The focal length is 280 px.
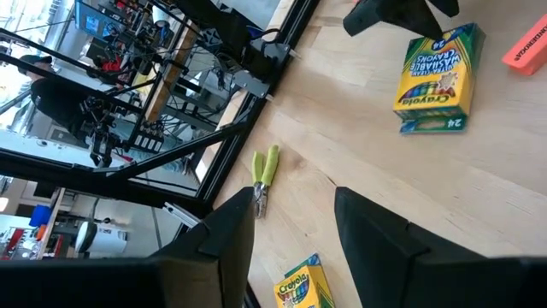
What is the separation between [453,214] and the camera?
27.2cm

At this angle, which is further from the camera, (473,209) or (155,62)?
(155,62)

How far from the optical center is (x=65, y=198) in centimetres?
445.4

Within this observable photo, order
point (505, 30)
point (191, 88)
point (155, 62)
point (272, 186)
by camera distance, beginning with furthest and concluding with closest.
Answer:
point (191, 88)
point (155, 62)
point (272, 186)
point (505, 30)

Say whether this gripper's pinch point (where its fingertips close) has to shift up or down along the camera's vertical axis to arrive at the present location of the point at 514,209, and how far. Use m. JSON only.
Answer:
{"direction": "down", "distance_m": 0.031}

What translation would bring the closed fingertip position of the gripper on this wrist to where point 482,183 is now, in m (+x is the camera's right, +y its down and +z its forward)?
(0.189, 0.011, 0.152)

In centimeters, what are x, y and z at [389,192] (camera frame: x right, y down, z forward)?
(14.0, 4.9, 33.1)

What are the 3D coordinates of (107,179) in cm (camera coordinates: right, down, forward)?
(-32.7, 5.3, 54.7)

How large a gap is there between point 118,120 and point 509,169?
206.8cm

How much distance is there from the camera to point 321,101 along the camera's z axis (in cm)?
48.3

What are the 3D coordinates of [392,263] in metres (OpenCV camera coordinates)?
(0.029, 0.027, 0.067)

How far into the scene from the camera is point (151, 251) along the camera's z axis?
325.9 centimetres

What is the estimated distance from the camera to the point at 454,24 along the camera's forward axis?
0.334 meters

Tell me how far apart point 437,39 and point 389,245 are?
1.075ft

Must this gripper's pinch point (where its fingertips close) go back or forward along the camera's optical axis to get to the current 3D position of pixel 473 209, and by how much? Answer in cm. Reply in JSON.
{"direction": "forward", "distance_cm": 15.1}

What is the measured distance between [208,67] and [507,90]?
3206mm

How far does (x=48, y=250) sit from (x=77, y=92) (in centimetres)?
301.6

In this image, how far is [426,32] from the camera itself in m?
0.317

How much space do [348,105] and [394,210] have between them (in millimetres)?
180

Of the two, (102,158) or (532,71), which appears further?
(102,158)

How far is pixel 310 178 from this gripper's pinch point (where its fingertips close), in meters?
0.340

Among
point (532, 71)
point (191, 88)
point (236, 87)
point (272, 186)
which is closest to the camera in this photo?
point (532, 71)

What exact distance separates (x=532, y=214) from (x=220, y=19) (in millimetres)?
511

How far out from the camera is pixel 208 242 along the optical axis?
0.063 m

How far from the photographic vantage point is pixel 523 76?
264 mm

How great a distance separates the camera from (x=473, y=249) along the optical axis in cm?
25.1

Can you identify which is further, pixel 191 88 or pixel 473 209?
pixel 191 88
